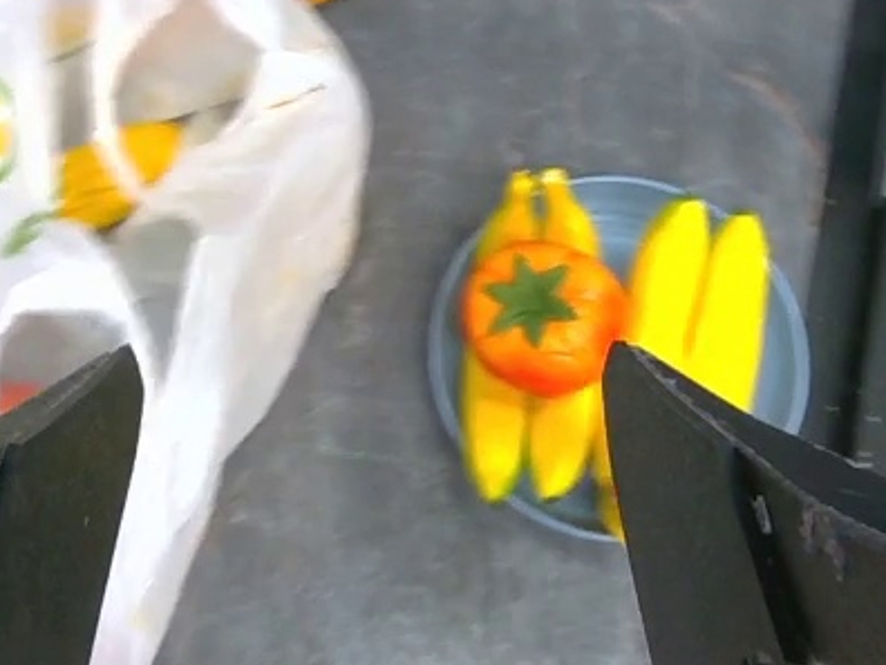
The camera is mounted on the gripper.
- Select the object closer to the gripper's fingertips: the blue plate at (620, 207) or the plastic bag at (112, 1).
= plastic bag
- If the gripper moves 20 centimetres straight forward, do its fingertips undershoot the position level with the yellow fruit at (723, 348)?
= no
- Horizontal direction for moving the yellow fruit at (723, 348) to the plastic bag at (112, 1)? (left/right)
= left
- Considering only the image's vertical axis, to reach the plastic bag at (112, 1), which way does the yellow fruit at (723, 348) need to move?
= up
